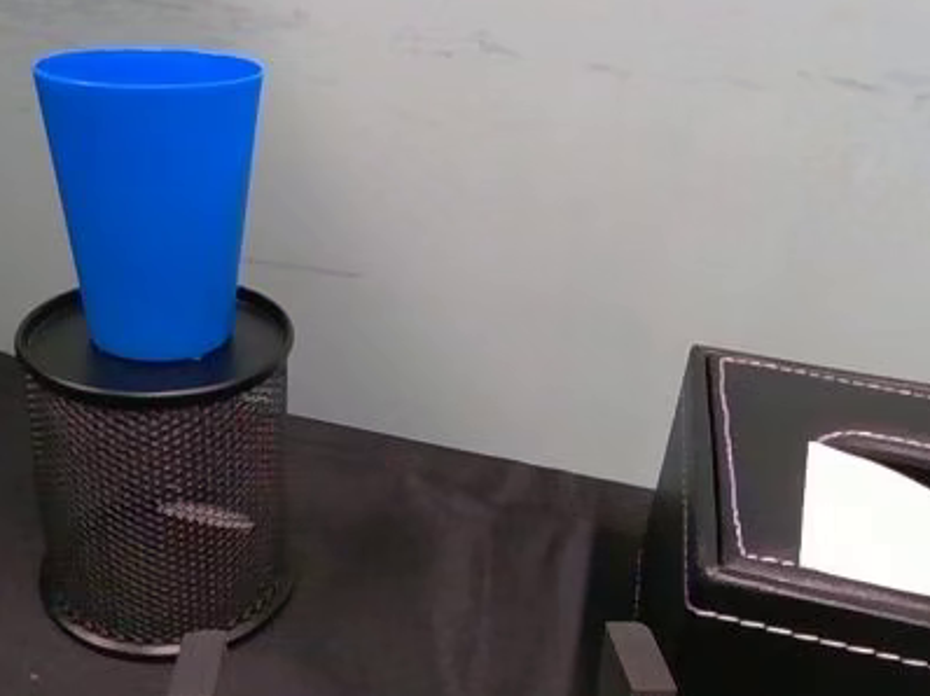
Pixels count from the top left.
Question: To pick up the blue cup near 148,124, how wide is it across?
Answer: 5cm.

